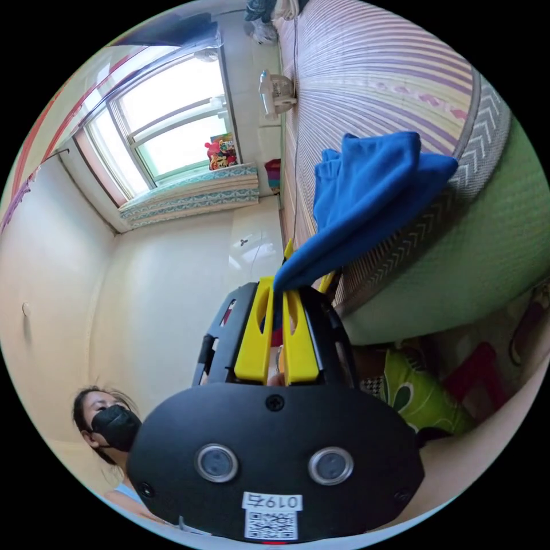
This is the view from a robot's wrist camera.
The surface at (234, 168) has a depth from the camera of 183.8 cm.
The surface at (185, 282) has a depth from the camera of 196.3 cm.
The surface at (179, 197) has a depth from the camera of 208.8 cm.
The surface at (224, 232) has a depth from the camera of 223.0 cm.
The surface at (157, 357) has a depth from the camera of 158.8 cm.
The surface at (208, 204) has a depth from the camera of 226.0 cm.
